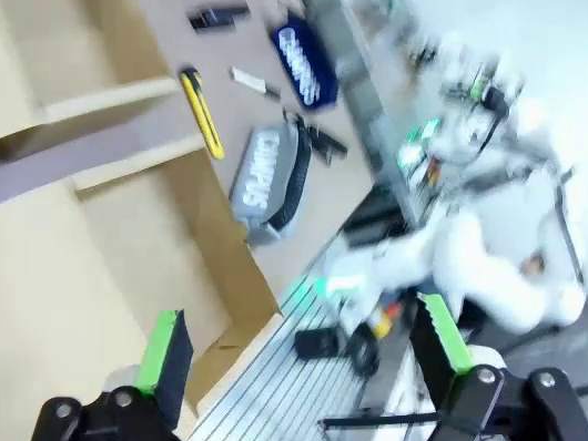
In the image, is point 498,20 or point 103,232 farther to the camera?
point 498,20

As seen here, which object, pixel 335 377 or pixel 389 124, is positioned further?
pixel 389 124

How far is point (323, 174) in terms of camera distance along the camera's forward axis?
85.8cm

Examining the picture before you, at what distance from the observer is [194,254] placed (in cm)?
50.2

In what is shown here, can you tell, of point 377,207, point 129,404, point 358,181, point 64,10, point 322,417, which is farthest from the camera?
point 377,207

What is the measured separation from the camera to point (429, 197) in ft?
7.34

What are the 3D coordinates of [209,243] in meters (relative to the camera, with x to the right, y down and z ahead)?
(-0.106, 0.029, 0.496)

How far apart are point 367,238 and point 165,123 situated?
6.017 ft

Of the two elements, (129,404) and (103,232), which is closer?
(129,404)

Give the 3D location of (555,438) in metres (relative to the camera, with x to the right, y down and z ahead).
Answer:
(0.066, 0.055, 0.076)

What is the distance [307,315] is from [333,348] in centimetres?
12.1

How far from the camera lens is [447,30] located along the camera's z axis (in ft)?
9.56

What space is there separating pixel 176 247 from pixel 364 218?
79.33 inches

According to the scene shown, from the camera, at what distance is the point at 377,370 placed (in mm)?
1122

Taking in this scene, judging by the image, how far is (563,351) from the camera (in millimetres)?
2857

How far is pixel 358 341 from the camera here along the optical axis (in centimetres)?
108.6

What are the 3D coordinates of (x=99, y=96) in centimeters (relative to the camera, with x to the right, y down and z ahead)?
(-17.5, -11.1, 32.2)

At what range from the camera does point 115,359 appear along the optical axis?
284mm

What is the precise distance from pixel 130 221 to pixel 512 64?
3.34m

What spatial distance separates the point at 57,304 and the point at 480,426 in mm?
282

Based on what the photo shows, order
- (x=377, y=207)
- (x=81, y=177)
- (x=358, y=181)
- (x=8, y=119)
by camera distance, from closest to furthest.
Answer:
(x=8, y=119) < (x=81, y=177) < (x=358, y=181) < (x=377, y=207)

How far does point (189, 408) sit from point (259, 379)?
439mm

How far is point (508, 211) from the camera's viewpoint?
3063mm
